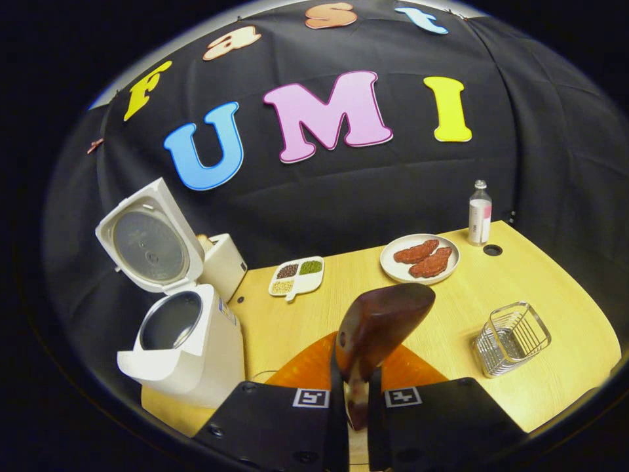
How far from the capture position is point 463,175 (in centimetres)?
58.9

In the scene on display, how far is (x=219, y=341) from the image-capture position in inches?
11.42

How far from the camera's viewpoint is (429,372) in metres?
0.066

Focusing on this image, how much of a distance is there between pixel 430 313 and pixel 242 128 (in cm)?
76.1

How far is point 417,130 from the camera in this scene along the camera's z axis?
1.761 ft

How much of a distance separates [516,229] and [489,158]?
0.414 metres

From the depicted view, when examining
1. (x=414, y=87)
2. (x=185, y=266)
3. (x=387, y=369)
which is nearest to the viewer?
(x=387, y=369)

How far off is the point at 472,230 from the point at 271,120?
2.281ft

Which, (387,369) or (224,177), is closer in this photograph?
(387,369)

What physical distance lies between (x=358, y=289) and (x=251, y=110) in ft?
2.209

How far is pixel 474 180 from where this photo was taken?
592 mm

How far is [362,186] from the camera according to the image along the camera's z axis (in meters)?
0.638

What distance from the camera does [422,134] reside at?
54.0 cm

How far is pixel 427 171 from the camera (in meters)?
0.598

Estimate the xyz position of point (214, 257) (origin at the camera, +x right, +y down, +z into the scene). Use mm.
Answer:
(-287, 67, 545)

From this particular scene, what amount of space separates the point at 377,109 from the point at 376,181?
10.82 inches

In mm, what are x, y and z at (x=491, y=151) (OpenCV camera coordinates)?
(654, -387, 526)

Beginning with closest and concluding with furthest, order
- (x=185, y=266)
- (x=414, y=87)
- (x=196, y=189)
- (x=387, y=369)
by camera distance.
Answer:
(x=387, y=369), (x=185, y=266), (x=414, y=87), (x=196, y=189)

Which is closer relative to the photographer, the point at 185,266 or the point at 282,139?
the point at 185,266

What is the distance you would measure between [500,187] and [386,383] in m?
0.952

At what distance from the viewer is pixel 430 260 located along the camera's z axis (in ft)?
1.501

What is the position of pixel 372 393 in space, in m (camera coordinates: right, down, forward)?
(0.019, 0.071, 0.058)

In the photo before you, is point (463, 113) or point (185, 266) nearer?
point (185, 266)
